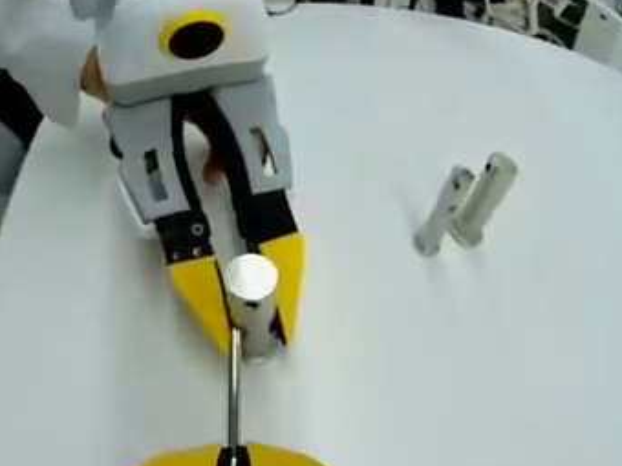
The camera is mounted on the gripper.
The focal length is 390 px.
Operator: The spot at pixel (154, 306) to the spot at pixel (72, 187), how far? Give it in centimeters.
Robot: 12.5 cm
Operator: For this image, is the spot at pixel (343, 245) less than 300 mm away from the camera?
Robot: Yes
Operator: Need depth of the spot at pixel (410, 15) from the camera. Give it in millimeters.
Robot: 523 mm
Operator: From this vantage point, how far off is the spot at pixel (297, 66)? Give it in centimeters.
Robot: 36.6 cm
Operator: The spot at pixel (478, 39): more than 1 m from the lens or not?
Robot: No
